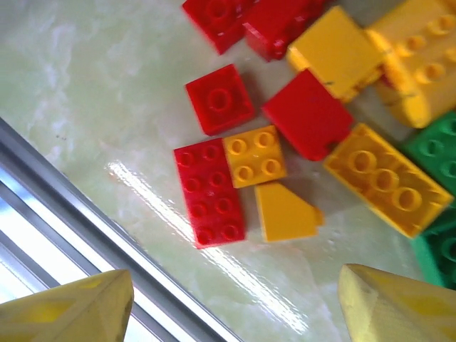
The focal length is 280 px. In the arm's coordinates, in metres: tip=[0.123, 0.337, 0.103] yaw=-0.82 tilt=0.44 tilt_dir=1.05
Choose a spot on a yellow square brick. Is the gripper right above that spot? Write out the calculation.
Yellow square brick: at (254, 152)
Where the gripper would land: (253, 223)
Gap right in the image: about 0.003 m
Gap up in the image: about 0.045 m
Image right, in the arm's axes = (cos(yaw), sin(yaw)) = (cos(-0.82), sin(-0.82)) = (0.682, -0.731)
Image up, in the arm's axes = (-sin(yaw), cos(yaw)) = (0.731, 0.682)
Move = gap right * image right + gap up * image up = 0.003 * (0.682, -0.731) + 0.045 * (0.731, 0.682) = (0.035, 0.028) m
Target = tip + move = (0.123, 0.337) + (0.035, 0.028) = (0.158, 0.365) m
Distance to move = sqrt(0.035^2 + 0.028^2) = 0.045 m
Lined up (within 0.02 m)? 0.045 >= 0.02, so no
